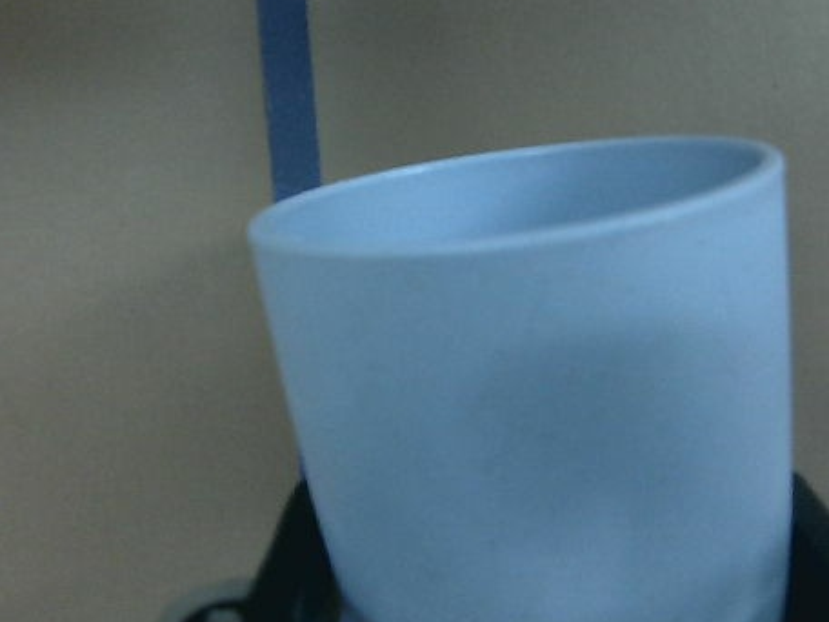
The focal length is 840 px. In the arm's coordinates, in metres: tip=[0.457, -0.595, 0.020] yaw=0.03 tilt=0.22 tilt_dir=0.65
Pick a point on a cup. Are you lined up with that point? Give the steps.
Cup: pixel (537, 386)
Spot straight below the gripper: (546, 510)
Error right in the image ≈ -0.011 m
Error up in the image ≈ 0.032 m
Image right, in the arm's axes = (cos(yaw), sin(yaw)) = (cos(0.03), sin(0.03)) = (1.000, 0.030)
Image up, in the arm's axes = (-sin(yaw), cos(yaw)) = (-0.030, 1.000)
Move = error right × image right + error up × image up = -0.011 × (1.000, 0.030) + 0.032 × (-0.030, 1.000) = (-0.012, 0.032) m
New position = tip + move = (0.457, -0.595) + (-0.012, 0.032) = (0.445, -0.563) m
Distance to move = √((-0.012)² + 0.032²) = 0.034 m
Lined up (within 0.02 m)? 0.034 ≥ 0.02, so no
